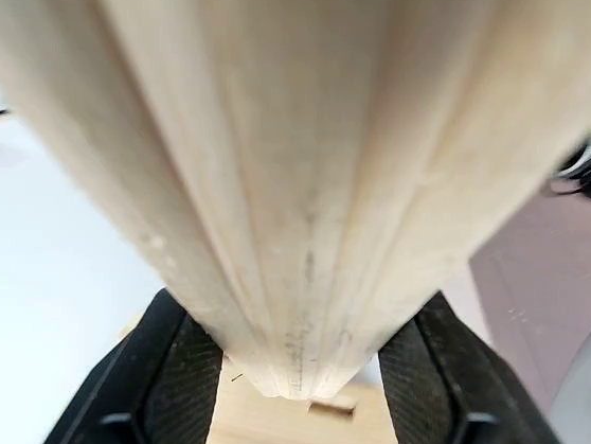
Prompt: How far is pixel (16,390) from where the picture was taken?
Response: 250 mm

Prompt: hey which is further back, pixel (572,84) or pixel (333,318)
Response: pixel (333,318)

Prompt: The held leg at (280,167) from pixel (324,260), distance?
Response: 17 mm

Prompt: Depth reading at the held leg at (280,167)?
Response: 36 mm

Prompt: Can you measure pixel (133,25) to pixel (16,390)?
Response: 347 mm

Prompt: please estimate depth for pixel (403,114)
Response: 34 mm

